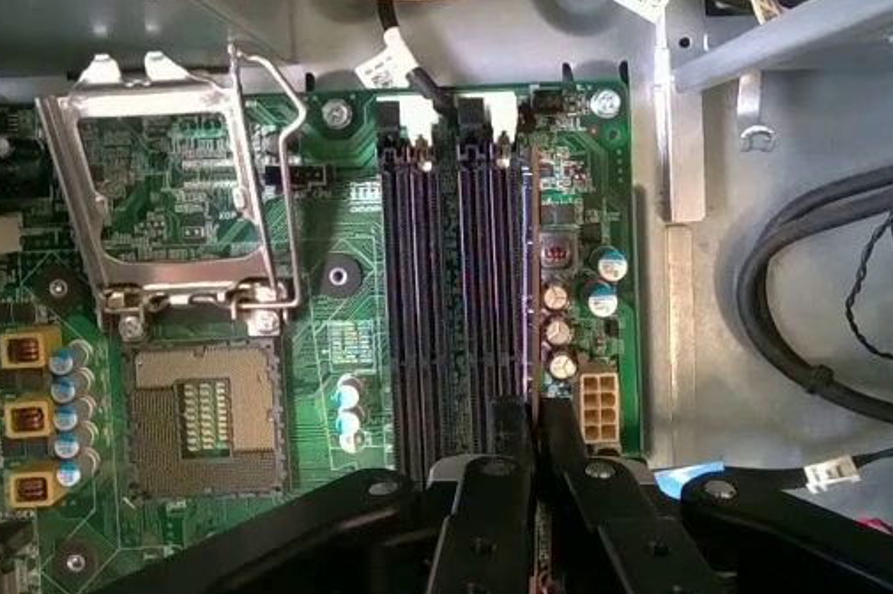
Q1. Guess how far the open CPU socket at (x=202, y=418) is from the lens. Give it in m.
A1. About 0.186 meters from the camera.

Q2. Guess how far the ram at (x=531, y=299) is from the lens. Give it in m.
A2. About 0.179 meters from the camera.

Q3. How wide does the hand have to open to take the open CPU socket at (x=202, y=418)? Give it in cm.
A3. 4.1 centimeters, roughly.

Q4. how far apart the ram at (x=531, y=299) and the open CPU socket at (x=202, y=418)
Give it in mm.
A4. Close to 94 millimeters.

